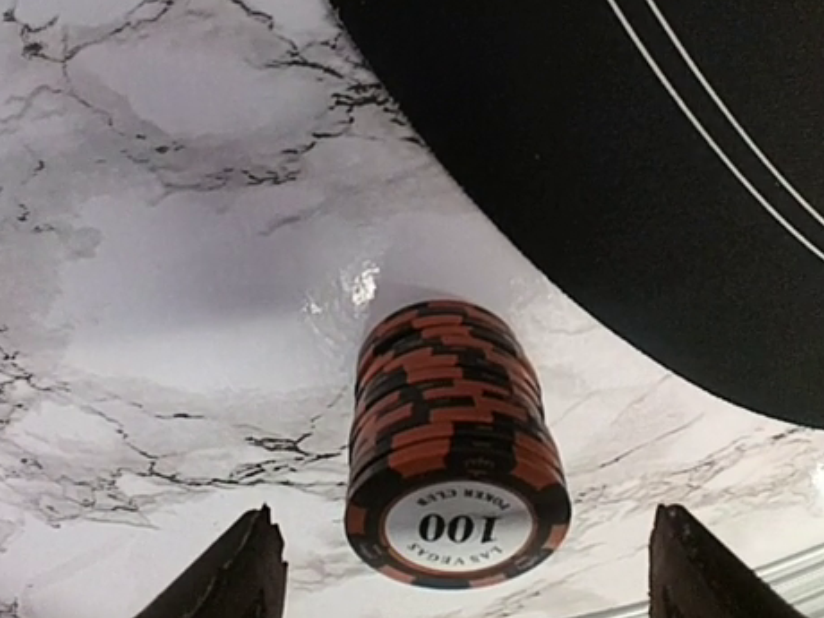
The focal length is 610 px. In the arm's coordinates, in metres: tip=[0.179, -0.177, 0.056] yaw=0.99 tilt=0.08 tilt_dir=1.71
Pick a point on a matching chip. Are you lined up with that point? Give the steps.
Matching chip: at (457, 495)
Spot straight below the gripper: (463, 529)
Gap right in the picture ≈ -0.001 m
Gap up in the picture ≈ 0.009 m
Picture right, in the arm's axes = (cos(yaw), sin(yaw)) = (cos(0.99), sin(0.99)) = (0.549, 0.836)
Picture up, in the arm's axes = (-sin(yaw), cos(yaw)) = (-0.836, 0.549)
Move = gap right × picture right + gap up × picture up = -0.001 × (0.549, 0.836) + 0.009 × (-0.836, 0.549) = (-0.008, 0.004) m
Goal = tip + move = (0.179, -0.177) + (-0.008, 0.004) = (0.171, -0.173) m
Length of the move = √((-0.008)² + 0.004²) = 0.009 m
Lined up (within 0.02 m)? 0.009 < 0.02, so yes
